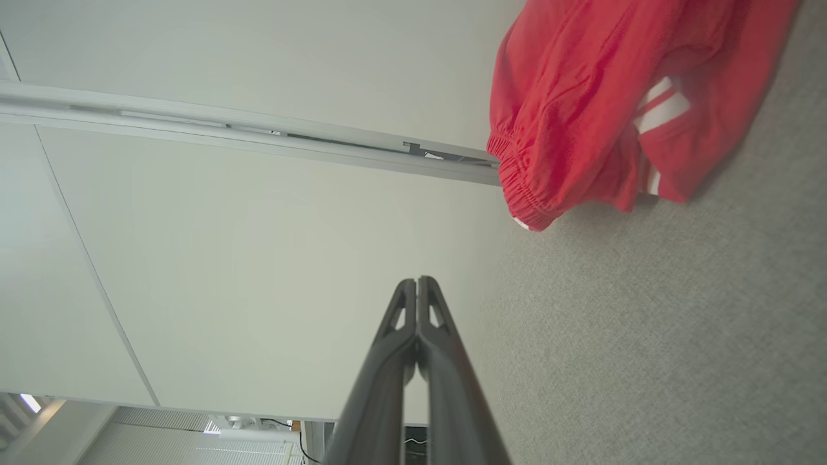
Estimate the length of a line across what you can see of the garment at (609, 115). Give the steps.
Actual size ~ 15.5 cm
Opposite edges: (490, 115), (755, 115)
Size in the image = 755 - 490 = 265 px
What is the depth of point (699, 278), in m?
0.14
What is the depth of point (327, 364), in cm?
98.3
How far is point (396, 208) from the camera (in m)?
0.71
